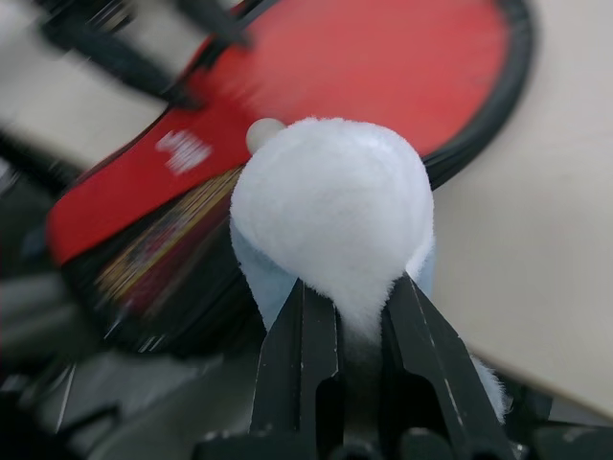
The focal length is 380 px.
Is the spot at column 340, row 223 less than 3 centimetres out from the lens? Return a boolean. False
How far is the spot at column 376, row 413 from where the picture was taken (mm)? Roughly 72 millimetres from the viewpoint.
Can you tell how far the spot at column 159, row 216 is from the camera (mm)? Maybe 199 millimetres.
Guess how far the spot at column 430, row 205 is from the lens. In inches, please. Somewhere near 3.5 inches.
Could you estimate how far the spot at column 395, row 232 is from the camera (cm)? Its depth is about 7.2 centimetres.
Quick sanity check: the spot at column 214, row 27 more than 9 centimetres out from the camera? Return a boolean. True
